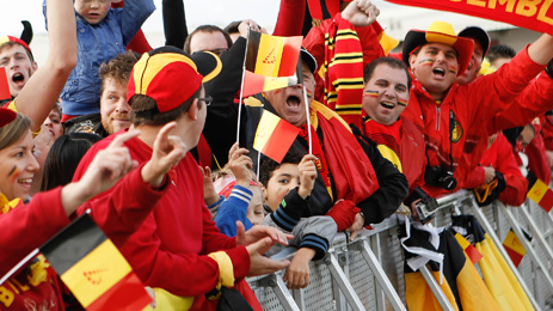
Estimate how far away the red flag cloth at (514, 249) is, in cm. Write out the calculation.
Edge pixels: (511, 228), (518, 266)
Actual span ≈ 30.6 cm
Apparent span = sqrt((518 - 511)^2 + (266 - 228)^2) = 39 px
Focal length ≈ 1030 px
Distance = focal length * actual span / apparent span = 1030 * 30.6 / 39 = 808.2 cm
